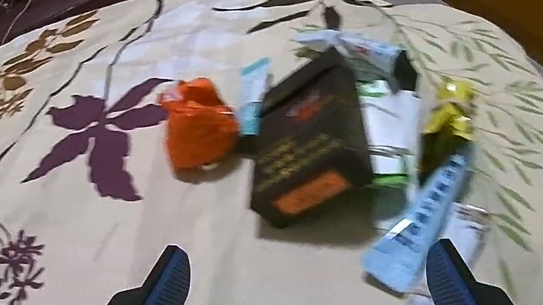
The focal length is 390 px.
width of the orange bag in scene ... 3.7 centimetres.
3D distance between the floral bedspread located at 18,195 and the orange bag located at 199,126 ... 13.8 centimetres.
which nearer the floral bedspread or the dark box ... The dark box.
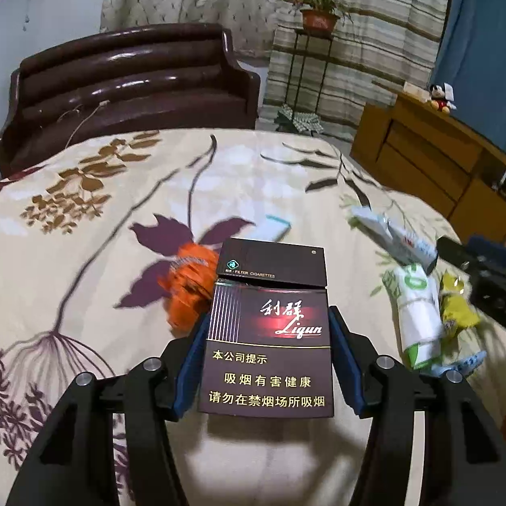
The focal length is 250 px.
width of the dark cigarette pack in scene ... 5.2 centimetres.
